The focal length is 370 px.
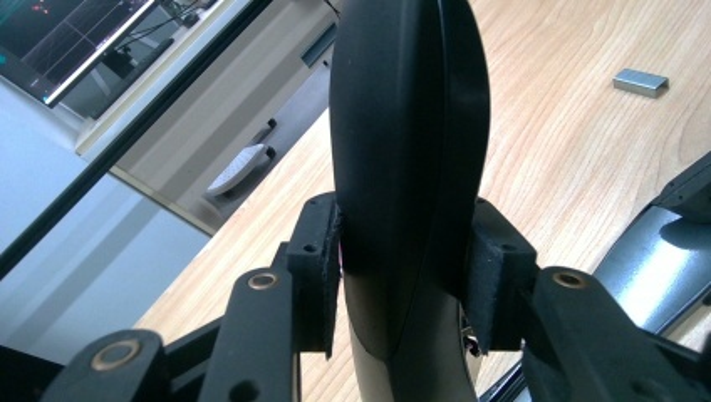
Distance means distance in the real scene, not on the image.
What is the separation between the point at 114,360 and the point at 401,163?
0.181ft

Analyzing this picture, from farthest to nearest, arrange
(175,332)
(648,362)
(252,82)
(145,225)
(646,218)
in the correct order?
1. (252,82)
2. (145,225)
3. (175,332)
4. (646,218)
5. (648,362)

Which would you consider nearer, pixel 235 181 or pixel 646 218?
pixel 646 218

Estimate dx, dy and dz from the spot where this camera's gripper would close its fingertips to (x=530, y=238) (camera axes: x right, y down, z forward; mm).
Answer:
(119, 21, 153)

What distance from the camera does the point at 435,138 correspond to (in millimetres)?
66

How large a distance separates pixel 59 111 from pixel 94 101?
236 millimetres

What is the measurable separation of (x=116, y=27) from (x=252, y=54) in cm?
60.2

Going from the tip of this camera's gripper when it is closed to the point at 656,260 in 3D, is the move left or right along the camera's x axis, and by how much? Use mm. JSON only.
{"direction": "right", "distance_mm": 159}

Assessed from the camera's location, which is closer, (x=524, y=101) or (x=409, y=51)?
(x=409, y=51)

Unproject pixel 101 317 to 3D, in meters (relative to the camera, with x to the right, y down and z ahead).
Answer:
(-0.954, 0.439, 1.350)

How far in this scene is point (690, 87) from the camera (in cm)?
26.3

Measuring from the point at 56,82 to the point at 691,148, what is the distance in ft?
6.165

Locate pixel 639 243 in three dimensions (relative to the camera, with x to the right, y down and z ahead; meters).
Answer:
(0.166, 0.025, 0.211)

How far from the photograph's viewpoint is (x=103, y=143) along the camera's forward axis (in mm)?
1128

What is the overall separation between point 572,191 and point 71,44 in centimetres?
181.5

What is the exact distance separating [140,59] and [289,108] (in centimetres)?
86.9

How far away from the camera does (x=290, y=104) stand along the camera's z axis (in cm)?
231.5

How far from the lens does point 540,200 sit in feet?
0.922

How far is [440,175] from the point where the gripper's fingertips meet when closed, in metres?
0.048

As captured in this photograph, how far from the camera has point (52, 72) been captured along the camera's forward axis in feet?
4.606

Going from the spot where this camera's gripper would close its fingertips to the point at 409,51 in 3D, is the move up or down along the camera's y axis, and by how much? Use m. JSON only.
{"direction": "up", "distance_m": 0.033}

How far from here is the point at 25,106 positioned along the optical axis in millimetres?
1237

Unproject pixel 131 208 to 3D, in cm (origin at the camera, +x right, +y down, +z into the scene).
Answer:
(-80.4, 2.9, 129.5)

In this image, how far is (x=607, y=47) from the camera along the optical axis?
0.330 metres

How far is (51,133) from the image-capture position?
3.854 feet

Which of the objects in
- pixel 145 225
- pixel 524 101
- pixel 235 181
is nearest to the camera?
pixel 524 101
